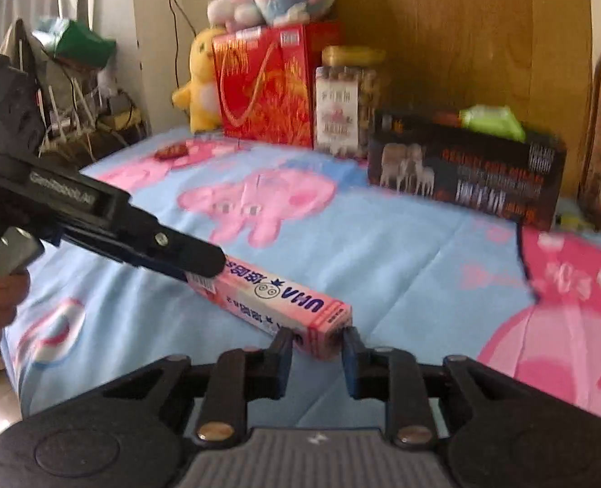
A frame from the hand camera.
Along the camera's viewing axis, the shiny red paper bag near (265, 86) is 472 millimetres out.
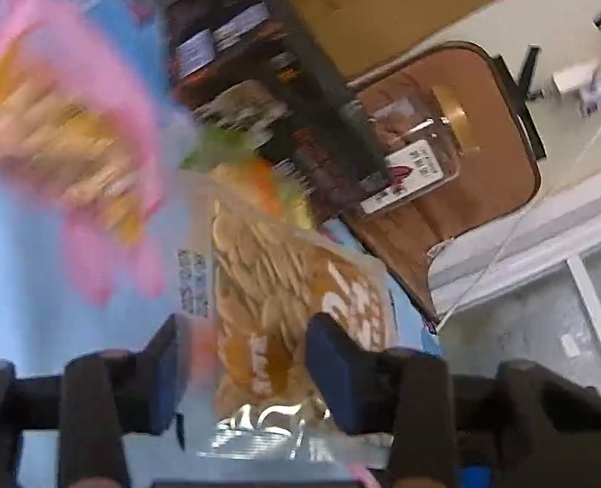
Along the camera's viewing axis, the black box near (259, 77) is 333 millimetres out.
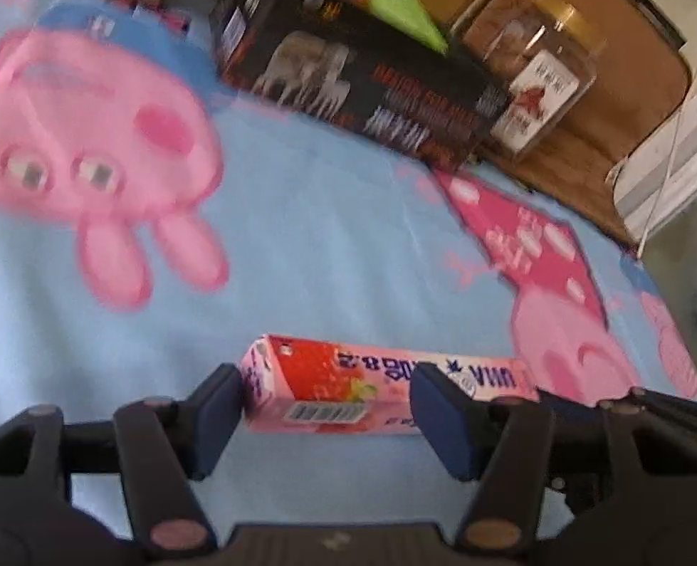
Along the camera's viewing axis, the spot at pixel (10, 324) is 133 millimetres out.
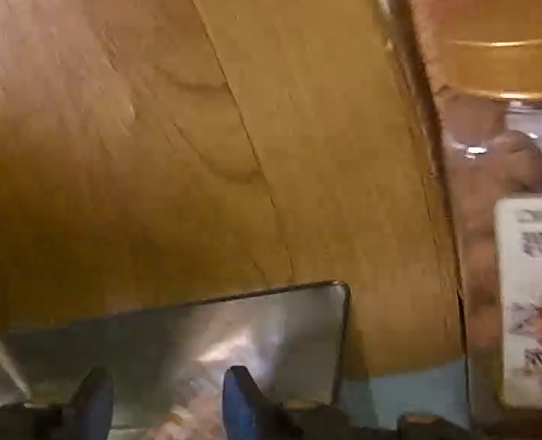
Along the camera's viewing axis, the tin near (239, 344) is 229 millimetres out.
